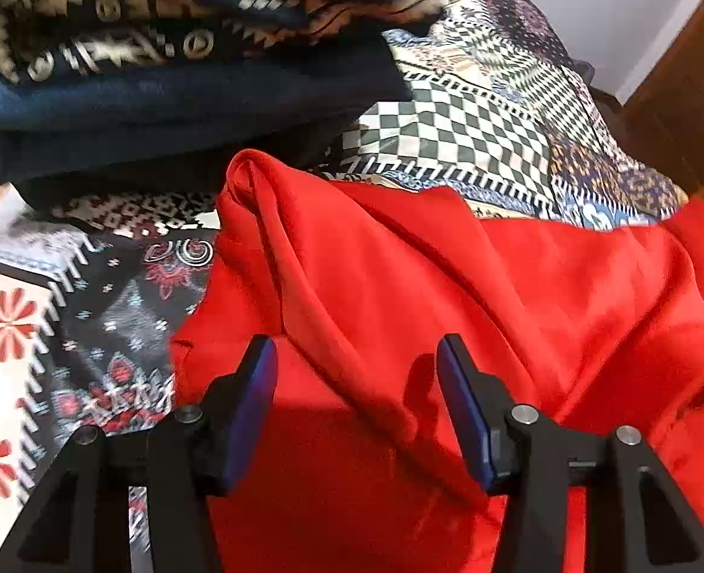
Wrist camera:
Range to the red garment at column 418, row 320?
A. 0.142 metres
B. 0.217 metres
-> A. 0.142 metres
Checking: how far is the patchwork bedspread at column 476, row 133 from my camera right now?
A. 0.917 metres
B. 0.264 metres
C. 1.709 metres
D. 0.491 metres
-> B. 0.264 metres
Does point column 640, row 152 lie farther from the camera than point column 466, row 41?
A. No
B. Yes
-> B. Yes
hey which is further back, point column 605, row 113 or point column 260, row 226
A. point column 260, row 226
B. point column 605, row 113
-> B. point column 605, row 113
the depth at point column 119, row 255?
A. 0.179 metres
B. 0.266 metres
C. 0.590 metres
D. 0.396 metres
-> A. 0.179 metres
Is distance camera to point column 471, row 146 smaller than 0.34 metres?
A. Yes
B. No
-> A. Yes
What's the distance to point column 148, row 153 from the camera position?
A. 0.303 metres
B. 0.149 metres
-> B. 0.149 metres
